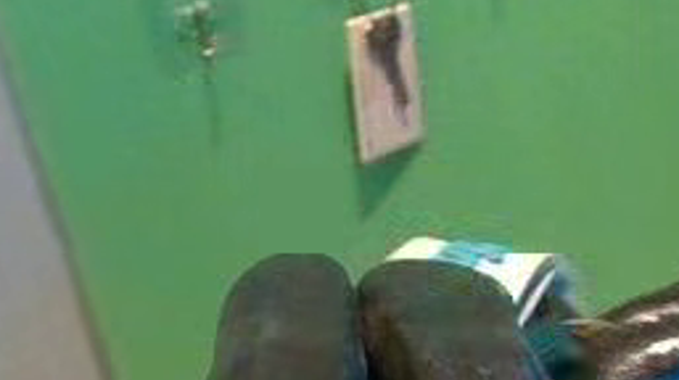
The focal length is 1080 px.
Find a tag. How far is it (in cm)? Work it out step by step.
Position in the image: (379, 38)
Opposite edges: (377, 11), (392, 151)
Size in the image = √((392 - 377)² + (151 - 11)²) = 141 px
Real size ≈ 7.9 cm
Distance = focal length × real size / size in the image = 1080 × 7.9 / 141 = 60.5 cm
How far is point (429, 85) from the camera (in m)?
0.617
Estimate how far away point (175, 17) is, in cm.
53.9
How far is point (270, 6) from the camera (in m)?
0.560
